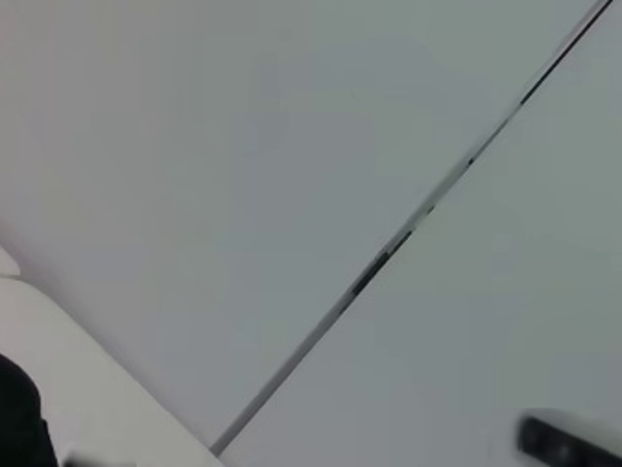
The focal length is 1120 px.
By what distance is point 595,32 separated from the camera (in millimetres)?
834

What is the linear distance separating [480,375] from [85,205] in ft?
1.108

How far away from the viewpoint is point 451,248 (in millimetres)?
845

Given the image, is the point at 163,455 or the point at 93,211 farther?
the point at 93,211

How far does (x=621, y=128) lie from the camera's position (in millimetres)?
825

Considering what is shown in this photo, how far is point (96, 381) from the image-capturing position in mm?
801

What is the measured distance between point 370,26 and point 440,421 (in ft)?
1.008

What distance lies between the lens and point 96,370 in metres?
0.823

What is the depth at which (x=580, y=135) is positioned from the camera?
0.832m

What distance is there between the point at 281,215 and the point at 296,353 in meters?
0.107

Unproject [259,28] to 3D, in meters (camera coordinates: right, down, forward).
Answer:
(-0.041, -0.162, 0.886)

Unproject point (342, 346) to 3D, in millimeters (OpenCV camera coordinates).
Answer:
(24, 86, 855)

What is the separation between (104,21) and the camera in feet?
2.988

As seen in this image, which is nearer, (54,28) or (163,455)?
(163,455)

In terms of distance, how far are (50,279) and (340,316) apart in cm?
23.4

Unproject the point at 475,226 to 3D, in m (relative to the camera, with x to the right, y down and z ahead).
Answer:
(0.124, -0.006, 0.843)

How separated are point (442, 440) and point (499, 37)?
0.307 meters

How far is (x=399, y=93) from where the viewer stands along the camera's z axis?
0.861 meters

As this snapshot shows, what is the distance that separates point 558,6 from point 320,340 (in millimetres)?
311

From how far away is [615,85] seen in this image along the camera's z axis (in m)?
0.828
